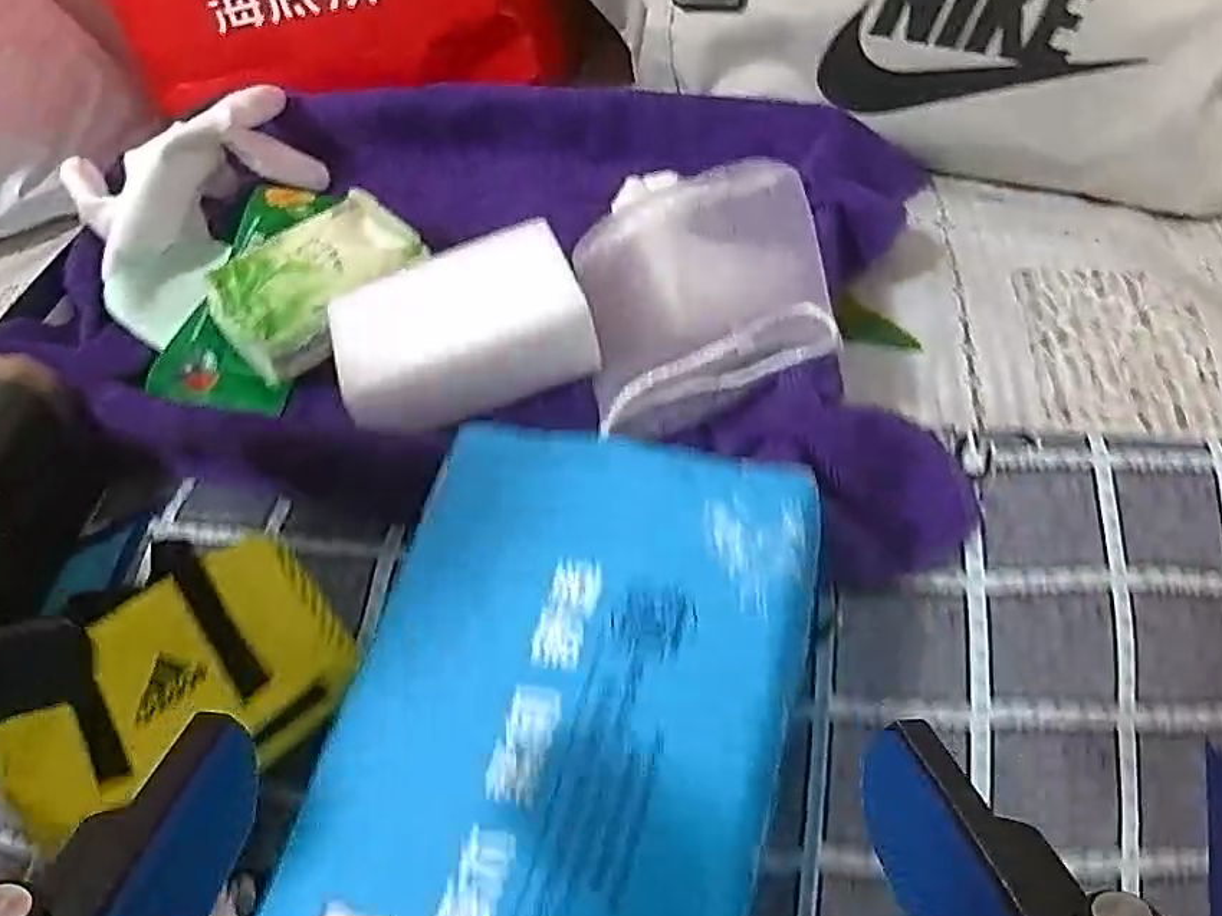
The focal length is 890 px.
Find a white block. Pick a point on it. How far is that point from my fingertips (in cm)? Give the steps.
Where the fingertips would meet: at (564, 733), depth ~ 12.9 cm
White block: at (462, 338), depth ~ 26.7 cm
Ahead = object depth - fingertip depth = 26.7 - 12.9 = 13.8 cm
Right of the fingertips ~ -3.0 cm
Down from the fingertips ~ -8.2 cm
Total distance = sqrt(ahead**2 + right**2 + down**2) = sqrt(13.8**2 + (-3.0)**2 + (-8.2)**2) = 16.3 cm
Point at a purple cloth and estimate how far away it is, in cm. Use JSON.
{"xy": [541, 144], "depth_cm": 37.4}
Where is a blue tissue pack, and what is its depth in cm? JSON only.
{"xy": [541, 807], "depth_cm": 15.2}
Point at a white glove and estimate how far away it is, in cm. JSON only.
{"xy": [167, 216], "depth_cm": 33.9}
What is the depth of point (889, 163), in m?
0.32
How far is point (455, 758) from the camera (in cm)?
16.1
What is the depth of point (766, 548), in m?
0.18
